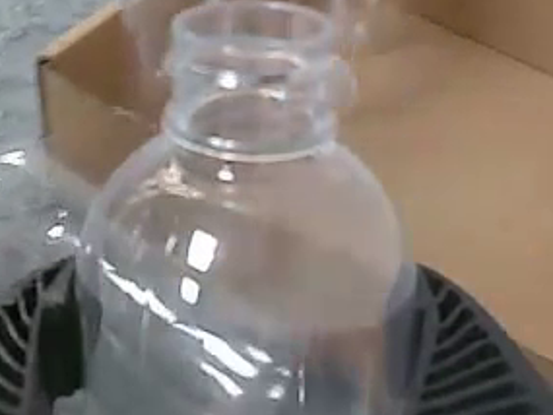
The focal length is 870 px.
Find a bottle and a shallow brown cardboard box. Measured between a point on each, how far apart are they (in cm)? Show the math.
Bottle: at (245, 280), depth ~ 11.2 cm
Shallow brown cardboard box: at (548, 115), depth ~ 30.0 cm
Offset across the image ~ 11.2 cm
Depth offset = 30.0 - 11.2 = 18.8 cm
Distance = sqrt(offset across the image**2 + depth offset**2) = sqrt(11.2**2 + 18.8**2) = 21.9 cm
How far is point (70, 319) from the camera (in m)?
0.12
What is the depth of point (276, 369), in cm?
11.2
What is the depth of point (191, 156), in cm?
11.5
